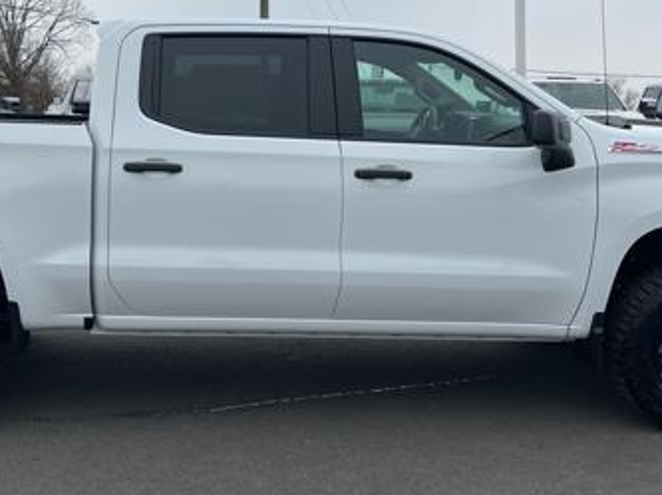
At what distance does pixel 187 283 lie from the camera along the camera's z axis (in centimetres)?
491

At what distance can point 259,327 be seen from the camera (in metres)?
5.04

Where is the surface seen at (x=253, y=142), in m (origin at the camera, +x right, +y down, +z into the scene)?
(-0.36, -0.49, 4.86)

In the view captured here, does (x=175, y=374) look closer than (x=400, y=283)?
No

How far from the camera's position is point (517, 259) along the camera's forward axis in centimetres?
507

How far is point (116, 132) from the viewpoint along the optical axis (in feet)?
15.9

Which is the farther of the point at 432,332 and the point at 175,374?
the point at 175,374

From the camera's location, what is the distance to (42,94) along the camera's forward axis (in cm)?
7058

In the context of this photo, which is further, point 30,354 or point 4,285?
point 30,354

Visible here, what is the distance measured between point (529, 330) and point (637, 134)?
1.09m

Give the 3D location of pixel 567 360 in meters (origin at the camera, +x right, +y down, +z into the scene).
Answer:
(1.47, 0.70, 6.73)

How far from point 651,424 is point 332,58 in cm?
240

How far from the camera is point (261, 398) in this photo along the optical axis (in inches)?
226

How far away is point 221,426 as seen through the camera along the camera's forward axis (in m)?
5.25

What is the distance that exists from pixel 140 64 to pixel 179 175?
606mm

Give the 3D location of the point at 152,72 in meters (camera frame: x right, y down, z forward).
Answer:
(-0.86, -0.84, 4.94)

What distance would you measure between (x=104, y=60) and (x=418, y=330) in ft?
6.56

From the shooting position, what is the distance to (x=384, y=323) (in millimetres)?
5075

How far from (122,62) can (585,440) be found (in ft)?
9.43

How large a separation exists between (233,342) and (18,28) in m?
73.7

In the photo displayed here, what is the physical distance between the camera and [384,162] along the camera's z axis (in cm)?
492
